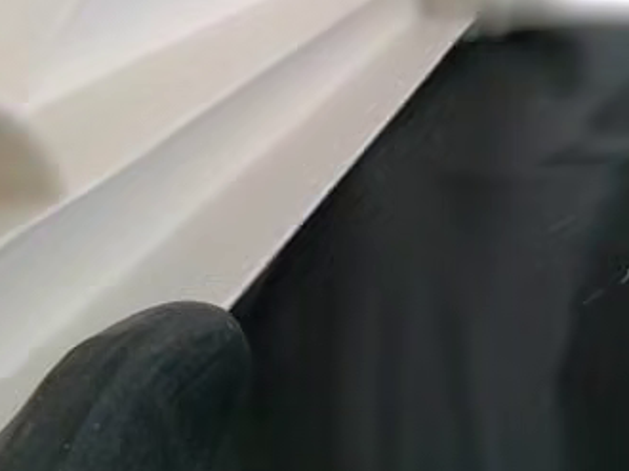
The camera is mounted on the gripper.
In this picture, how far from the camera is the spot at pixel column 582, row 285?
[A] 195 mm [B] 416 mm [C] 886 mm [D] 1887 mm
A

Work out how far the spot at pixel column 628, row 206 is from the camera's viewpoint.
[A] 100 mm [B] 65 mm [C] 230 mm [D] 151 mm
C

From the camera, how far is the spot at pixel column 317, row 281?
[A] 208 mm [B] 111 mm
A

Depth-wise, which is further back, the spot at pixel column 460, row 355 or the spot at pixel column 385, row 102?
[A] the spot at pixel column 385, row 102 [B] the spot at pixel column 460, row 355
A

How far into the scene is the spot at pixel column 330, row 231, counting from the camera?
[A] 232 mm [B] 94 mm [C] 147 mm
A

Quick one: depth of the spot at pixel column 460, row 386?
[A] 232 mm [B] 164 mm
B

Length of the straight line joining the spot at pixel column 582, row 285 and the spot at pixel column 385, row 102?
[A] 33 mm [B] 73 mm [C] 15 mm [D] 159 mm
D

